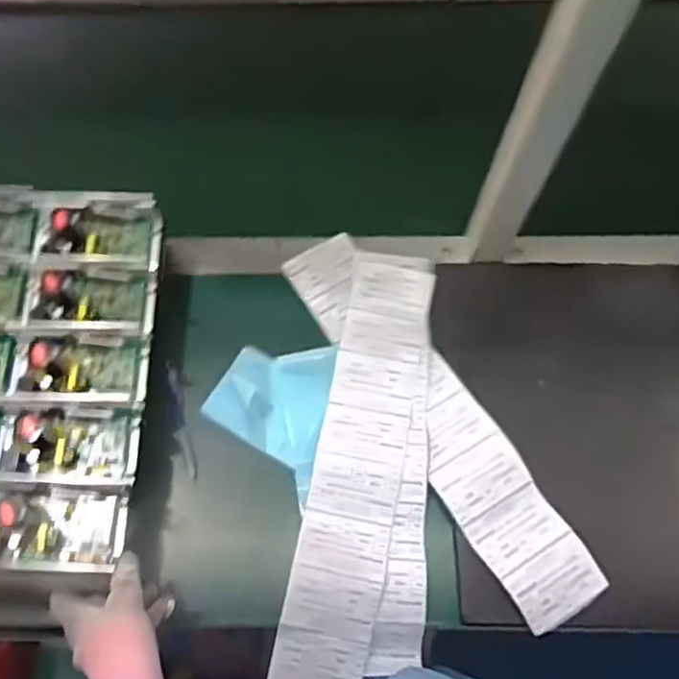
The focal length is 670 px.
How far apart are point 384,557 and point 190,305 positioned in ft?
1.210

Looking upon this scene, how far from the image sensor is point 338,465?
0.707 meters

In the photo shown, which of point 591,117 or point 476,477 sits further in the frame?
point 591,117

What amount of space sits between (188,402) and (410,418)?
0.247m

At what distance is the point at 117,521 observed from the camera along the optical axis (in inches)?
24.32

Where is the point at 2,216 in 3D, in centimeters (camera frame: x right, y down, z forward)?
(-37.6, -13.6, 72.6)

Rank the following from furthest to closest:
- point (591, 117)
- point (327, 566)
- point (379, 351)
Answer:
point (591, 117), point (379, 351), point (327, 566)

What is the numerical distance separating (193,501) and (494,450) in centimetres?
32.0

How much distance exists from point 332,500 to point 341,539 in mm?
40

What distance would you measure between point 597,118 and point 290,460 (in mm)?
579

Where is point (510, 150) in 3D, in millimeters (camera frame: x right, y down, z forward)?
(158, -177, 658)

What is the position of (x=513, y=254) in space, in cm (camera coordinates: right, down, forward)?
(20.3, -9.9, 82.5)

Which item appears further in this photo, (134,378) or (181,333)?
(181,333)

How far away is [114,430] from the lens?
63.8 cm

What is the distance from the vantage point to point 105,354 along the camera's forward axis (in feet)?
2.188

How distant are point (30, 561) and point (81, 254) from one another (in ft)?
1.012

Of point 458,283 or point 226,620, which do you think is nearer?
point 226,620

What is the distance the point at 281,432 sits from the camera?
727 millimetres

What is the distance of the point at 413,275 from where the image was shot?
0.814 m

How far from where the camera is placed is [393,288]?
0.804m

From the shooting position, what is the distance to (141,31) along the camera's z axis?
1.498m

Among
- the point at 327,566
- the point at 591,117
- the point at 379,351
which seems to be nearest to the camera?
the point at 327,566

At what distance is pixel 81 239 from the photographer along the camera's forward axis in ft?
2.274
